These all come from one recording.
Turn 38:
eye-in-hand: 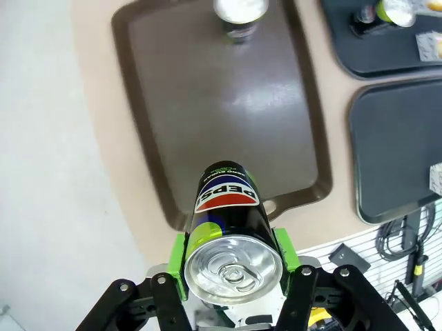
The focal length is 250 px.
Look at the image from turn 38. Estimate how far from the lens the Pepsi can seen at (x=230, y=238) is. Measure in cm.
11.4 centimetres
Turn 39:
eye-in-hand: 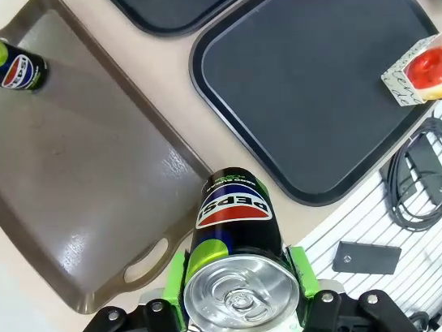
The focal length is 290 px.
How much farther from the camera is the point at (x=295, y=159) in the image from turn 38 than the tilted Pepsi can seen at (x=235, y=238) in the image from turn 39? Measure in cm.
27.5 centimetres
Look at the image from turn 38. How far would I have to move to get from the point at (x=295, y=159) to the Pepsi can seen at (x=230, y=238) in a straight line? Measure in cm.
31.3 centimetres
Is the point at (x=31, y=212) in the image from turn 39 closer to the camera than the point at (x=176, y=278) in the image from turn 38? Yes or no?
No
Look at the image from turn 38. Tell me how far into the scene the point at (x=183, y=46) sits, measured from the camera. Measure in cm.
34.3 centimetres
